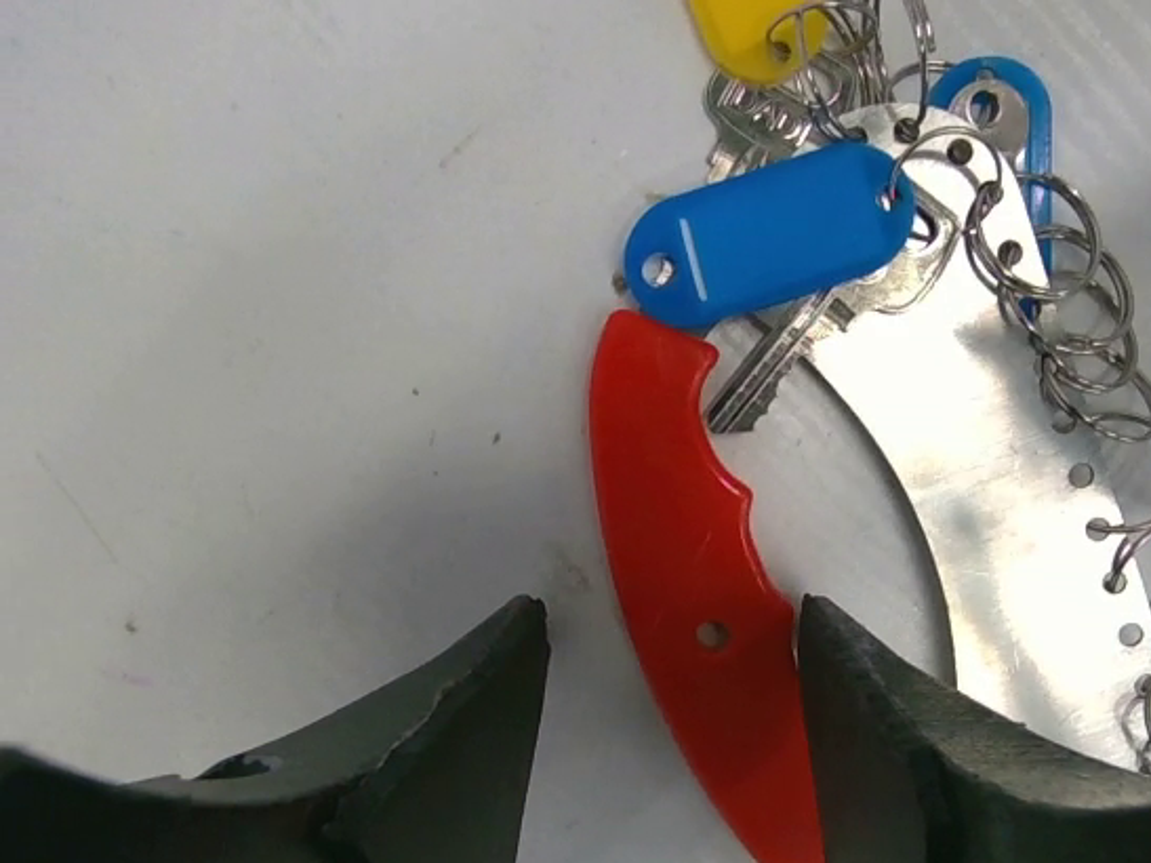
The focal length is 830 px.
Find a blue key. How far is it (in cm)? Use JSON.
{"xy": [811, 222], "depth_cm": 13.6}
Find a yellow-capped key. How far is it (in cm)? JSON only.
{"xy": [722, 32], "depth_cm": 14.1}
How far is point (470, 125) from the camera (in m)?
0.143
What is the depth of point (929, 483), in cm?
15.0
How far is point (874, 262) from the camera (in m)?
0.139
